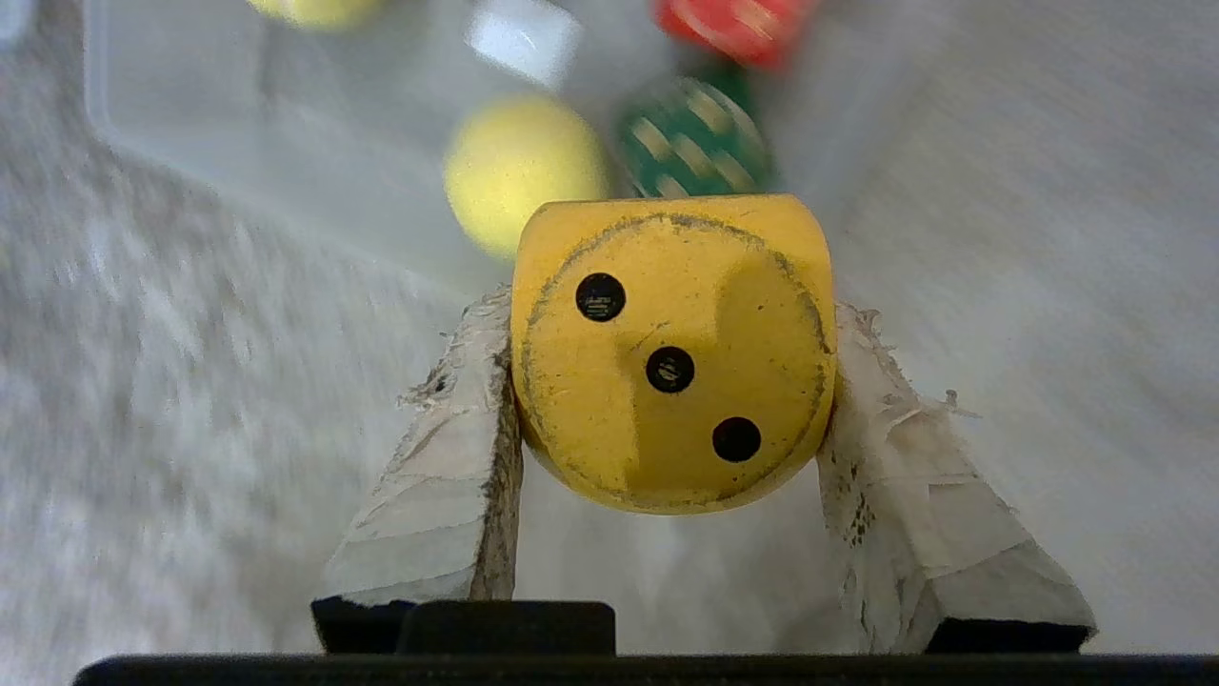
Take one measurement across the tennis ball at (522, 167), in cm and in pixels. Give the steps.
Actual size ~ 6.0 cm
Endpoints: (453, 212), (588, 126)
Size in pixels = sqrt((588 - 453)**2 + (212 - 126)**2) = 160 px
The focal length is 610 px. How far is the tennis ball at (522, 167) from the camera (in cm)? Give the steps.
Distance = focal length * actual size / size in pixels = 610 * 6.0 / 160 = 22.9 cm
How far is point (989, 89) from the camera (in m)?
0.23
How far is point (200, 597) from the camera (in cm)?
45.0
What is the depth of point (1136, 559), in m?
0.28
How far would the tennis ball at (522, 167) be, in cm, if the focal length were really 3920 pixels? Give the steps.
Distance = focal length * actual size / size in pixels = 3920 * 6.0 / 160 = 147.0 cm
